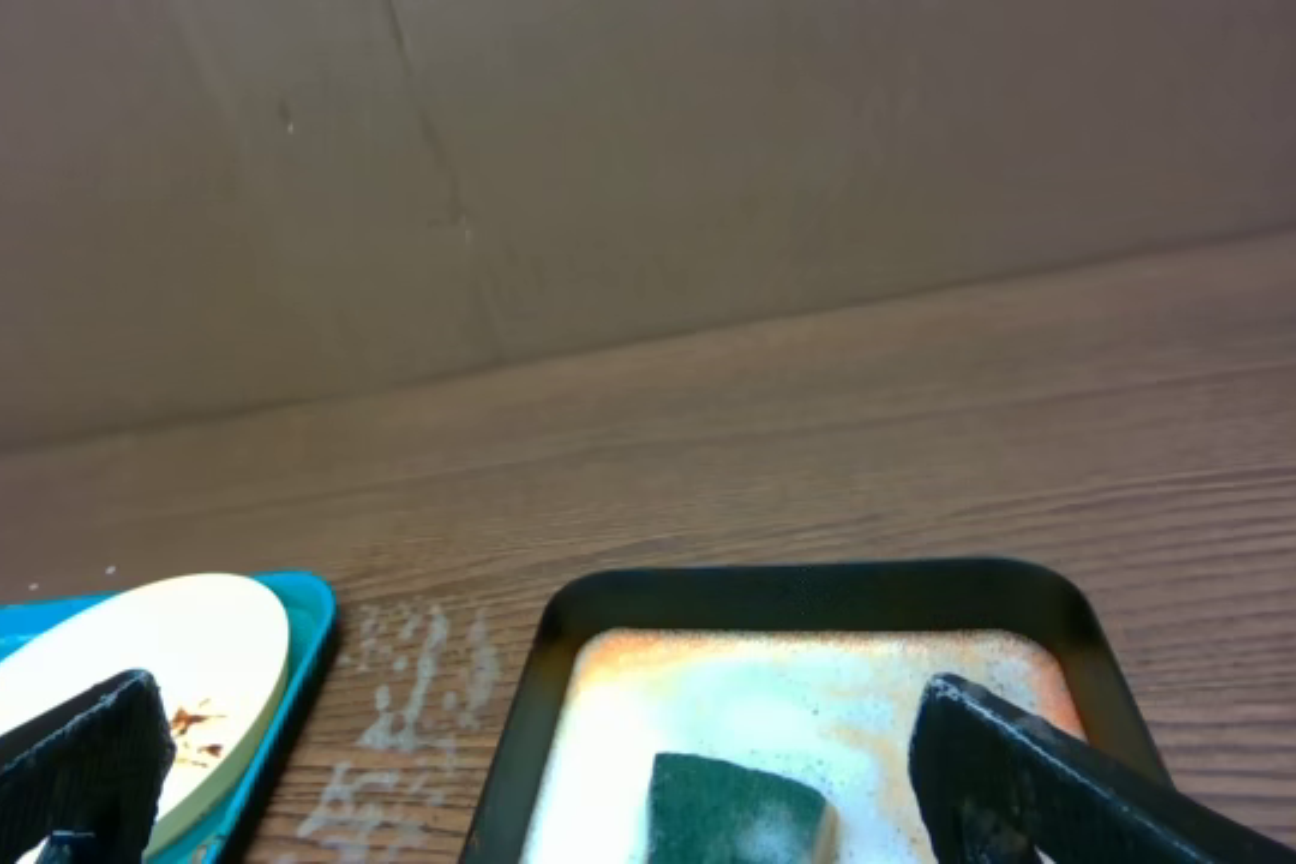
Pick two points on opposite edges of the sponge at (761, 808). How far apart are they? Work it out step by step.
True span ~ 5.1 cm
Opposite edges: (649, 808), (826, 808)
Apparent span = 826 - 649 = 177 px
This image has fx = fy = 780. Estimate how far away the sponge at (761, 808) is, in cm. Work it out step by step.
Distance from the camera = focal length * true span / apparent span = 780 * 5.1 / 177 = 22.5 cm
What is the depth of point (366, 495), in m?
0.523
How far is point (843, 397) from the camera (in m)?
0.474
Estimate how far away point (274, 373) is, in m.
0.696
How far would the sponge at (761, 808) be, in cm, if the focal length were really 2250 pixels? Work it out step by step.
Distance from the camera = focal length * true span / apparent span = 2250 * 5.1 / 177 = 64.8 cm
